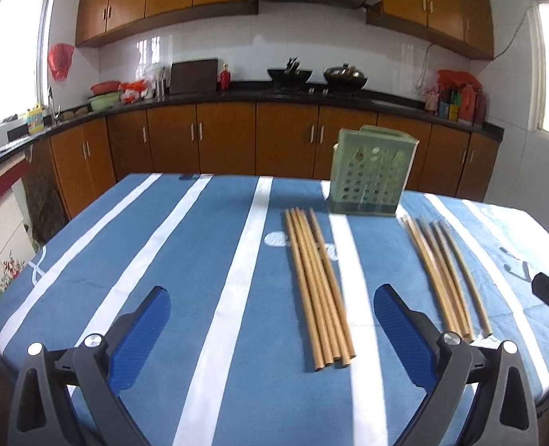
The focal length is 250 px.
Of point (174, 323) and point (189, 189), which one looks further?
point (189, 189)

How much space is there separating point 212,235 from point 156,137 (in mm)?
1499

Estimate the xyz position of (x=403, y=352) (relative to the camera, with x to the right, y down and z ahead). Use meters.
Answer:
(0.052, 0.052, 0.078)

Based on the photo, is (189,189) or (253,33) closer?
(189,189)

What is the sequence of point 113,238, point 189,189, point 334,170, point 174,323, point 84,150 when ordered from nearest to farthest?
point 174,323
point 113,238
point 334,170
point 189,189
point 84,150

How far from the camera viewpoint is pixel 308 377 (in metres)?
0.175

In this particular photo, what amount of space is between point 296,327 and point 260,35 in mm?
2125

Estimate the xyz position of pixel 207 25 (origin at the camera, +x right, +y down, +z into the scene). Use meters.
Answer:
(-0.571, -1.675, 1.525)

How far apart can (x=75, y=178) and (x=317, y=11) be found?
2215mm

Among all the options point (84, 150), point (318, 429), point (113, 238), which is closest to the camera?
point (318, 429)

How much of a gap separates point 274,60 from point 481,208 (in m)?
1.845

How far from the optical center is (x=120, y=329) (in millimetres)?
72

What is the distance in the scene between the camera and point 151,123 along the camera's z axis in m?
1.444

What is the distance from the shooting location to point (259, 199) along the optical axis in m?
0.446

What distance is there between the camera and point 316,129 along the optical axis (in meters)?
1.436

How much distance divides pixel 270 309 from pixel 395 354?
13.5 cm

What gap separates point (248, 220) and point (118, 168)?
1.790 m

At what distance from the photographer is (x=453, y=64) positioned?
1.469m

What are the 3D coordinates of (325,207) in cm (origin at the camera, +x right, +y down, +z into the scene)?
(9.0, -2.7, 43.0)

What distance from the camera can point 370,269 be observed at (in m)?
0.295

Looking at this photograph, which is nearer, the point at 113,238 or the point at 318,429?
the point at 318,429

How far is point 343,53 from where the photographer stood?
1608 mm

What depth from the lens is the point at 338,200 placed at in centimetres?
40.1
